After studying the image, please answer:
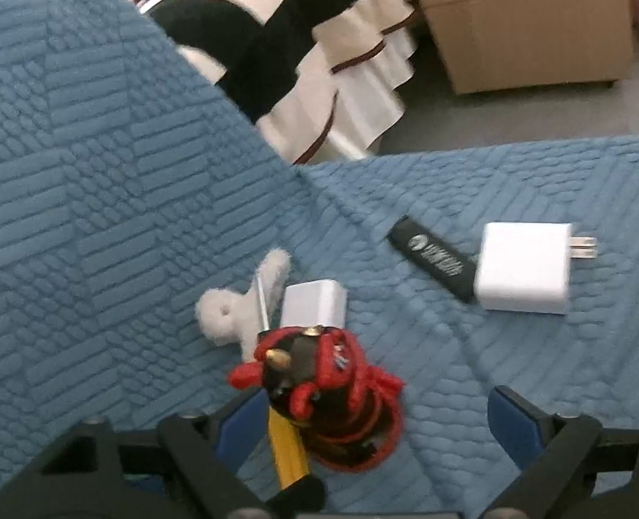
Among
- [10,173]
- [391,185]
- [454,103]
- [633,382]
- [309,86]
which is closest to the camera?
[633,382]

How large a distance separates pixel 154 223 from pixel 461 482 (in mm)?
266

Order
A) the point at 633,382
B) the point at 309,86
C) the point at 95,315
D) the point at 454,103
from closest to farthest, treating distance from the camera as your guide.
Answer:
1. the point at 633,382
2. the point at 95,315
3. the point at 309,86
4. the point at 454,103

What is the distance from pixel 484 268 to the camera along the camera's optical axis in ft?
0.79

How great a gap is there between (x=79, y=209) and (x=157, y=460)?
0.765ft

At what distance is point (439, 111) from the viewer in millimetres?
945

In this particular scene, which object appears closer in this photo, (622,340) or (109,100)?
(622,340)

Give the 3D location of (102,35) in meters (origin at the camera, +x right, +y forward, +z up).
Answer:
(-0.161, 0.260, 0.161)

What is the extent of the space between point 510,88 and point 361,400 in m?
0.91

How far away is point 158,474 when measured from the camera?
0.272ft

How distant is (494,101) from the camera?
88.8 centimetres

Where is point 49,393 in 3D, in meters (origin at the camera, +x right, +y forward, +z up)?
(-0.176, 0.234, -0.081)

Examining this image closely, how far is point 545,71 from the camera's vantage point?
0.78 m

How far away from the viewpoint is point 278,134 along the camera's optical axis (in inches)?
17.67

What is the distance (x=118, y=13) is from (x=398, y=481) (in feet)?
1.22

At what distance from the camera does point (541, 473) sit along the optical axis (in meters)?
0.06

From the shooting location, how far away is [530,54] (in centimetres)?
75.4

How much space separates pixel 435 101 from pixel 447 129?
0.330 ft

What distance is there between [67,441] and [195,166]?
28.3 cm

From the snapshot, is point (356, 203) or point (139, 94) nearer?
point (139, 94)

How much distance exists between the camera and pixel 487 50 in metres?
0.78

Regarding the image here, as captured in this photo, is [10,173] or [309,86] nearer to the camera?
[10,173]

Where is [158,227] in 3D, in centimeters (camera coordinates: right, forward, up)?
(-12.0, 31.1, 2.4)
